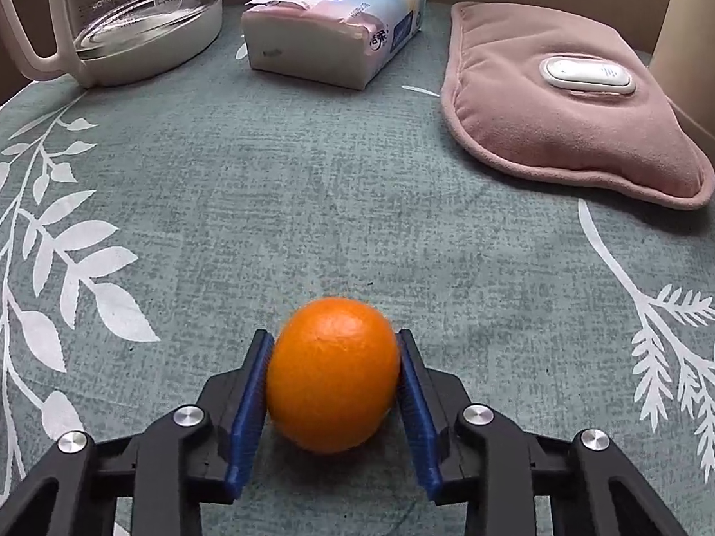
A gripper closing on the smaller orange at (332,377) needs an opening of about 3.4cm.
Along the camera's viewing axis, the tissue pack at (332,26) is 20.9cm out.
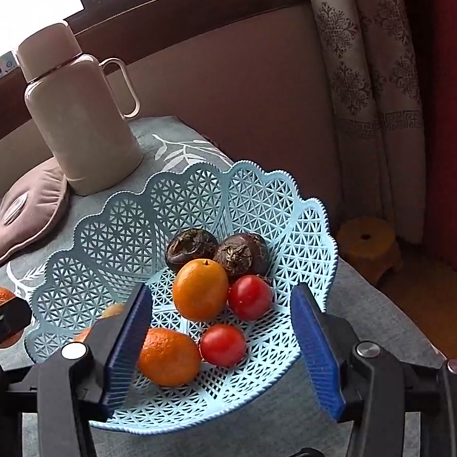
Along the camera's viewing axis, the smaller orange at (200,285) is 19.3cm out.
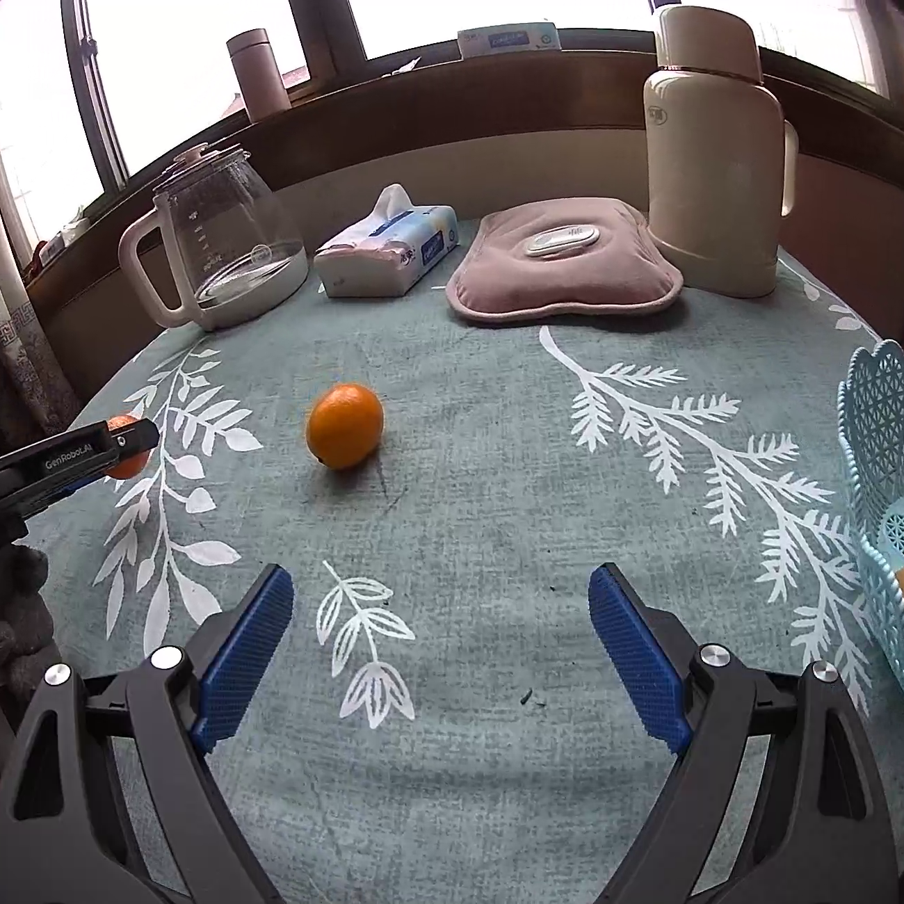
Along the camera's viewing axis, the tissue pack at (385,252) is 32.7cm out.
